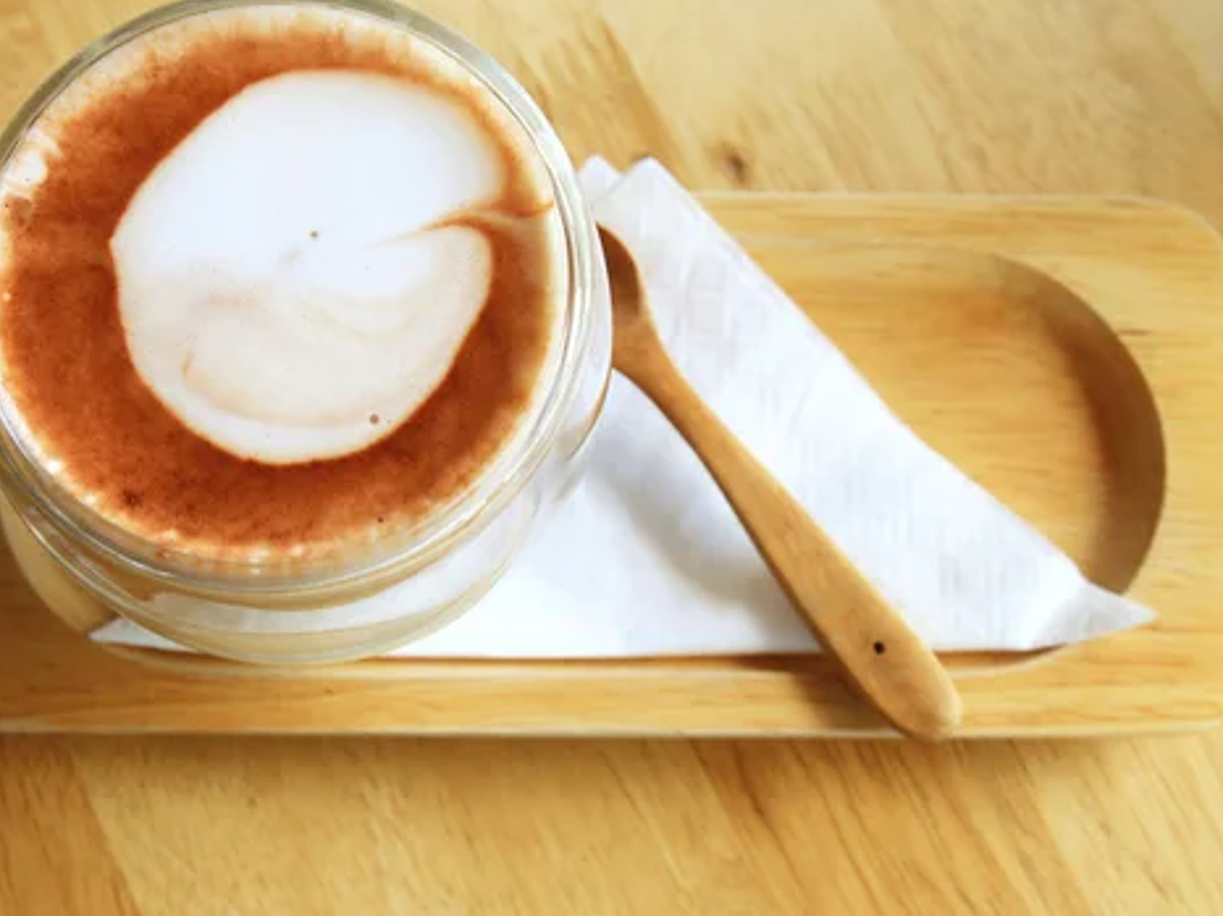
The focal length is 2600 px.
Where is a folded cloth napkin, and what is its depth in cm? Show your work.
Pixel: (812, 437)
Endpoints: (95, 633), (1150, 618)
Size in pixels = sqrt((1150 - 95)^2 + (633 - 618)^2) = 1055 px
True size ≈ 16.8 cm
Distance from the camera = focal length * true size / size in pixels = 2600 * 16.8 / 1055 = 41.4 cm
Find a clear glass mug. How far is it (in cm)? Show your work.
Pixel: (352, 578)
Endpoints: (69, 620), (583, 206)
Size in pixels = sqrt((583 - 69)^2 + (620 - 206)^2) = 660 px
True size ≈ 9.8 cm
Distance from the camera = focal length * true size / size in pixels = 2600 * 9.8 / 660 = 38.6 cm
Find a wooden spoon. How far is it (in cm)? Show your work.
Pixel: (786, 528)
Endpoints: (602, 229), (938, 738)
Size in pixels = sqrt((938 - 602)^2 + (738 - 229)^2) = 610 px
True size ≈ 9.4 cm
Distance from the camera = focal length * true size / size in pixels = 2600 * 9.4 / 610 = 40.1 cm
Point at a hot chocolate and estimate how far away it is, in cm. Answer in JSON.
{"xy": [271, 282], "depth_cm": 37.6}
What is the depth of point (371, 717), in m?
0.405
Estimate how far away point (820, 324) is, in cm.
43.1
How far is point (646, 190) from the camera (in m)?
0.429
